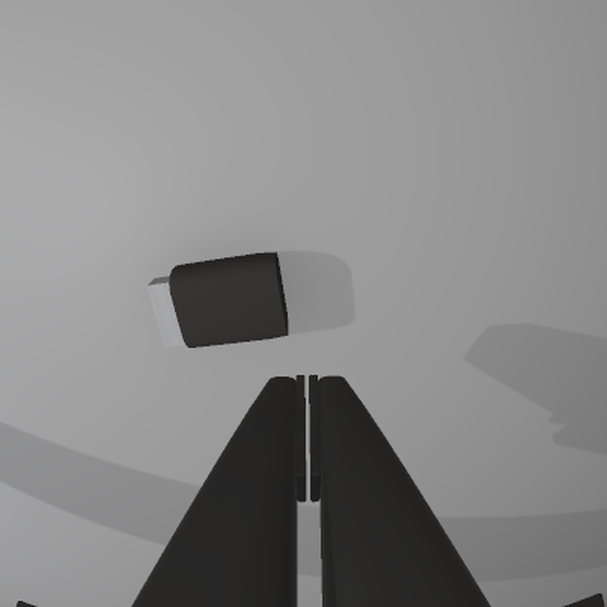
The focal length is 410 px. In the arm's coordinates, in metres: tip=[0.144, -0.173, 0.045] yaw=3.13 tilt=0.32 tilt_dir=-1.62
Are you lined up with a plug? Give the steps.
Plug: pixel (222, 301)
Going straight down, the gripper lands at: (304, 318)
Offset right in the image ≈ -0.027 m
Offset up in the image ≈ 0.015 m
Image right, in the arm's axes = (cos(yaw), sin(yaw)) = (cos(3.13), sin(3.13)) = (-1.000, 0.012)
Image up, in the arm's axes = (-sin(yaw), cos(yaw)) = (-0.012, -1.000)
Move = offset right × image right + offset up × image up = -0.027 × (-1.000, 0.012) + 0.015 × (-0.012, -1.000) = (0.027, -0.015) m
New position = tip + move = (0.144, -0.173) + (0.027, -0.015) = (0.171, -0.188) m
Distance to move = √(0.027² + (-0.015)²) = 0.031 m
Lined up (within 0.02 m)? 0.031 ≥ 0.02, so no
